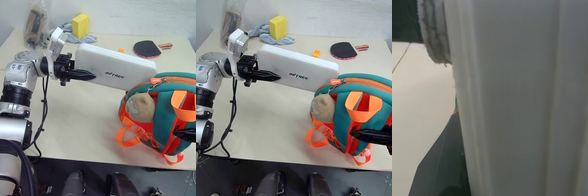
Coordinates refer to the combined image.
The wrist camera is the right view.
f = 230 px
Q1. Could you estimate how far the point at (484, 5) is from the camera? Answer in a sentence.
A1. Looking through the camera, the point at (484, 5) is about 5.5 centimeters away.

Q2. Depth reading at the point at (574, 12)? Answer in a sentence.
A2. The point at (574, 12) sits 5.5 centimeters from the camera.

Q3. Please estimate how far the point at (491, 27) lies from the point at (484, 5). Answer in a sentence.
A3. A string stretched from the point at (491, 27) to the point at (484, 5) would measure 0.6 centimeters.

Q4. camera to the point at (460, 171) distance pls
Answer in a sentence.
A4. The point at (460, 171) is at a depth of 6.0 centimeters.

